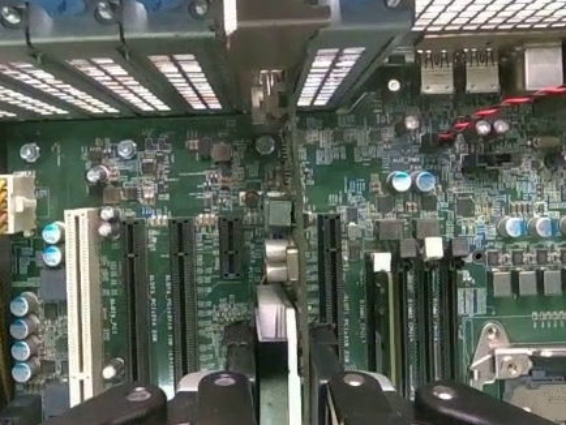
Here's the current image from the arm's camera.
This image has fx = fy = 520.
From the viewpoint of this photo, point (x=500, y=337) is 8.7 inches away.
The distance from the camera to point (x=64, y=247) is 8.4 inches.
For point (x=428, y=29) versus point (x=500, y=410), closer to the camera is point (x=500, y=410).
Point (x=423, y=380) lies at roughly 8.7 inches from the camera.
